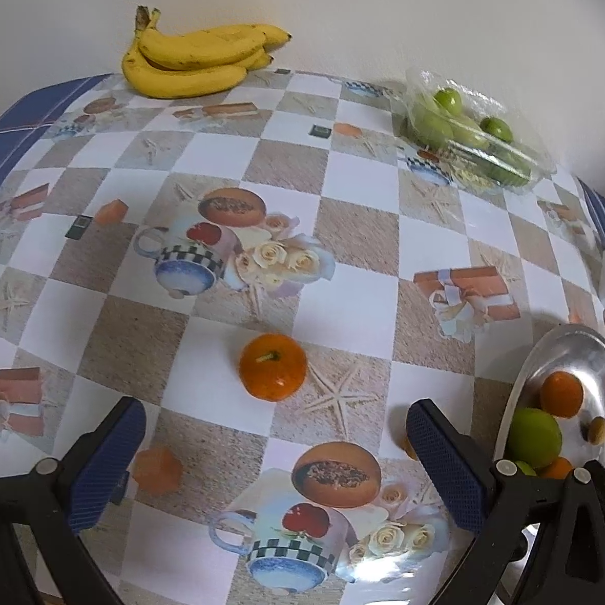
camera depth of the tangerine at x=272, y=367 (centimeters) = 15.7
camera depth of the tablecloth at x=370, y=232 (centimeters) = 22.8
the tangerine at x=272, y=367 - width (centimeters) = 3.7
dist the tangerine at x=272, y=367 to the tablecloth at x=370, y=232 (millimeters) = 135
